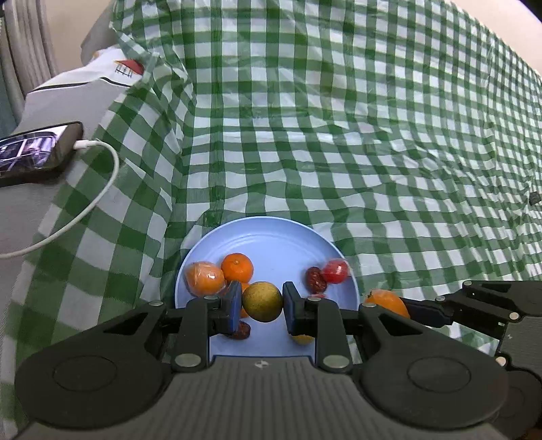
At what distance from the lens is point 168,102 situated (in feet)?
1.232

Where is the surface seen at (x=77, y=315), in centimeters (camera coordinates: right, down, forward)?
(-13.6, 6.5, 13.9)

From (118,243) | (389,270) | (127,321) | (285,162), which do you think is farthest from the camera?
(285,162)

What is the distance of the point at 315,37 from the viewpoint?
429 mm

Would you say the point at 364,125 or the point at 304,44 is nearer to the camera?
the point at 304,44

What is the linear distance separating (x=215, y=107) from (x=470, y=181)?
62.8 cm

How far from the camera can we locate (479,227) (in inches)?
15.06

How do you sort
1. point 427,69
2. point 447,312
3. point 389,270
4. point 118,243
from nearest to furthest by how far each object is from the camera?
point 447,312 → point 118,243 → point 389,270 → point 427,69

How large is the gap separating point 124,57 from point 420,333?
1.681ft

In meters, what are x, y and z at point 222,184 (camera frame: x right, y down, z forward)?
(-0.063, -0.063, 0.375)

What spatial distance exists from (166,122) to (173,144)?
3.7 cm

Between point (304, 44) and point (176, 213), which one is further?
point (304, 44)

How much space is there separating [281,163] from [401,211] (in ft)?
0.735

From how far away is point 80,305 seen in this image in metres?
0.145

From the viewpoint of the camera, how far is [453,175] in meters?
0.467

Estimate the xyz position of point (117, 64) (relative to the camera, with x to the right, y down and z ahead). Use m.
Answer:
(-0.237, -0.262, 0.296)

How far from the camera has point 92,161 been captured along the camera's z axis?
0.204 metres

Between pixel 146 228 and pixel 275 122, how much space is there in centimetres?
36.8

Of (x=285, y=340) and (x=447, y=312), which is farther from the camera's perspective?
(x=285, y=340)

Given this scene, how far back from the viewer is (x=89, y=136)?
0.214 meters

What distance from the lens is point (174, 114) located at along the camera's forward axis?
407mm

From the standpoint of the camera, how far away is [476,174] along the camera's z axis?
1.626 ft

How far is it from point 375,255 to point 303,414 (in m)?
0.322
